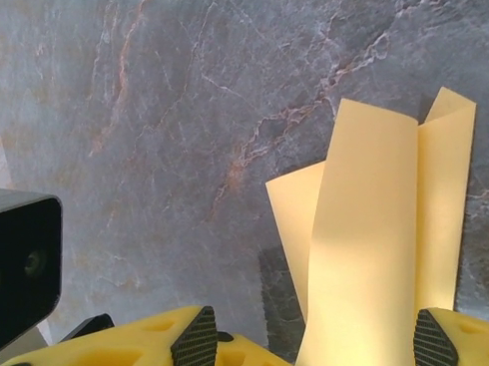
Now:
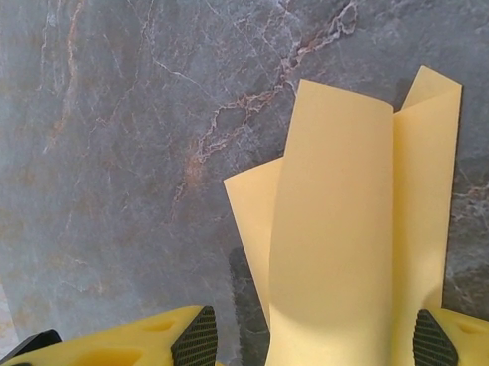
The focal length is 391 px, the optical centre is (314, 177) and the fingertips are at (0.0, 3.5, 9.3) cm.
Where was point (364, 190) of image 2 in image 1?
[393, 192]
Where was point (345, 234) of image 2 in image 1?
[376, 229]
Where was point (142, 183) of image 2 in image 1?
[185, 185]
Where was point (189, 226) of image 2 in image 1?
[229, 224]
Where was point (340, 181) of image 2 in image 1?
[372, 183]
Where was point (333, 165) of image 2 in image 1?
[367, 169]
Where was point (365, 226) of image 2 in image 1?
[393, 222]
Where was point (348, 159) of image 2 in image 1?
[380, 164]
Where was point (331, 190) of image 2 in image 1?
[365, 191]
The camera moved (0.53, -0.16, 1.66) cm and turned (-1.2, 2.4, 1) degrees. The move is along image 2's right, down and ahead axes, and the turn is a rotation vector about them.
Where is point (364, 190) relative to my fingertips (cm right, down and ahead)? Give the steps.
In image 1: (393, 192)
Lens distortion: small
Without the rotation = (393, 192) rotated by (1.2, -2.4, -1) degrees = (376, 182)
Disparity in x = 376 - 364 = 12 px
Pixels from centre = 376 - 314 = 62 px
Depth = (focal length · move right - pixels from centre · move ahead) / disparity = (391 · 0.53 - 62 · 1.66) / 12 = (207.23 - 102.92) / 12 = 104.31 / 12 = 8.7 cm
Right of the camera = (x - centre x) · depth / focal length = (364 - 314) · 8.7 / 391 = 1.1 cm
Down from the camera = (y - centre y) · depth / focal length = (190 - 177) · 8.7 / 391 = 0.3 cm
Offset = (right, down, depth) - fingertips = (1.1, 0.3, 8.7) - (0.0, 3.5, 9.3) = (1.1, -3.2, -0.6) cm
Would the fingertips close on that exact spot? no
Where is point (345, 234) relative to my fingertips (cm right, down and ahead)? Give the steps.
In image 1: (376, 229)
Lens distortion: small
Without the rotation = (376, 229) rotated by (1.2, -2.4, -1) degrees = (360, 219)
Disparity in x = 360 - 345 = 15 px
Pixels from centre = 360 - 314 = 46 px
Depth = (focal length · move right - pixels from centre · move ahead) / disparity = (391 · 0.53 - 46 · 1.66) / 15 = (207.23 - 76.36) / 15 = 130.87 / 15 = 8.7 cm
Right of the camera = (x - centre x) · depth / focal length = (345 - 314) · 8.7 / 391 = 0.7 cm
Down from the camera = (y - centre y) · depth / focal length = (234 - 177) · 8.7 / 391 = 1.3 cm
Offset = (right, down, depth) - fingertips = (0.7, 1.3, 8.7) - (0.0, 3.5, 9.3) = (0.7, -2.2, -0.6) cm
Would the fingertips close on that exact spot? no
